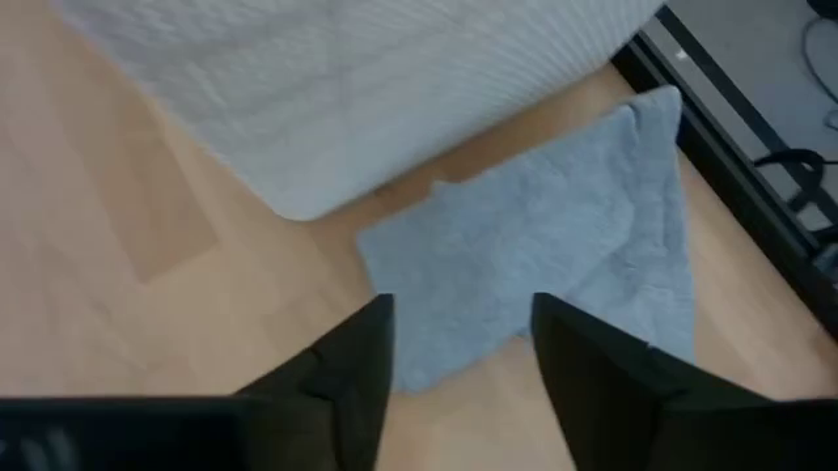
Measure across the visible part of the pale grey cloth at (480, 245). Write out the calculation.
Real size ≈ 20.4 cm
Edges: (364, 259), (683, 223)
Size in the image = √((683 − 364)² + (259 − 223)²) = 321 px
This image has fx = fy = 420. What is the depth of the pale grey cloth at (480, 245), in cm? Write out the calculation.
Distance = focal length × real size ÷ size in the image = 420 × 20.4 ÷ 321 = 26.7 cm
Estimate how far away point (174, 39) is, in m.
0.089
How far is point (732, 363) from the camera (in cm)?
26.2
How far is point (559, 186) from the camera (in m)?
0.249
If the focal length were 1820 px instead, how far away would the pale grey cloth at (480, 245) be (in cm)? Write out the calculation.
Distance = focal length × real size ÷ size in the image = 1820 × 20.4 ÷ 321 = 115.7 cm
